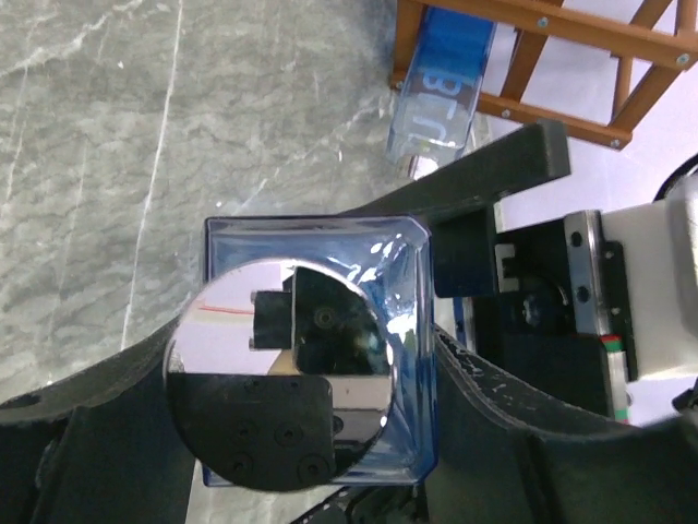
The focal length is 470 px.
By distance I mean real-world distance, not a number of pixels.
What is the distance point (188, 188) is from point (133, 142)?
45mm

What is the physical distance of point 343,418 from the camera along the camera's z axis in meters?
0.094

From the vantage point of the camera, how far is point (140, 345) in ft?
0.349

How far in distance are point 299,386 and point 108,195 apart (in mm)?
244

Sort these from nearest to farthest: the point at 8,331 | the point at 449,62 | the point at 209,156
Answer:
the point at 8,331, the point at 209,156, the point at 449,62

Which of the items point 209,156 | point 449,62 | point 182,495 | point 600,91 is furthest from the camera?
point 600,91

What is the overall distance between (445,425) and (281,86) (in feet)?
1.100

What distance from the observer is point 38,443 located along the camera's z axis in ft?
0.186

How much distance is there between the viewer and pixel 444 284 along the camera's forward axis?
0.236 m

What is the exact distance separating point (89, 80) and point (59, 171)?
0.061 meters

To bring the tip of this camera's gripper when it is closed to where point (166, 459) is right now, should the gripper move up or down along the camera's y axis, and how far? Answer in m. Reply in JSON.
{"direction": "down", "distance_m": 0.024}

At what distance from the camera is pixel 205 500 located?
1.043ft

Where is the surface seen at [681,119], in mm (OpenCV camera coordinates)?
(347, -149, 498)

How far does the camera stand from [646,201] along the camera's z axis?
1.753 feet

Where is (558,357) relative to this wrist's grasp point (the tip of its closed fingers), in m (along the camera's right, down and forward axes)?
(0.089, 0.017, 0.029)

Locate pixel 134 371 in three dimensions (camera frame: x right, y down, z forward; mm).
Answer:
(-42, 21, 90)

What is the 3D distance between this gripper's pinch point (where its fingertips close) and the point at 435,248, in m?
0.107

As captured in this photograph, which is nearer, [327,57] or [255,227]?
[255,227]

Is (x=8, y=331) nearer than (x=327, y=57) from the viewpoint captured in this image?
Yes

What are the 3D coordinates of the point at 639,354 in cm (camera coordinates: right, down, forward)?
(9.7, 3.1, 15.9)

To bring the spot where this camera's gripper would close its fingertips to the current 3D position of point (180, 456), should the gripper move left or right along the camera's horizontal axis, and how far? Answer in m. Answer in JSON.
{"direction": "left", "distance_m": 0.029}

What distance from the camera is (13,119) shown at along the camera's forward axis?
25.3 cm

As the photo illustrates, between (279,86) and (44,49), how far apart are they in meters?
0.166

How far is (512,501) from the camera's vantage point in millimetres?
67

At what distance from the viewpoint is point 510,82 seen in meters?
0.431

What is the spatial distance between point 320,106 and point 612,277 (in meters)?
0.299

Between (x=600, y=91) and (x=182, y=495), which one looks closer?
(x=182, y=495)
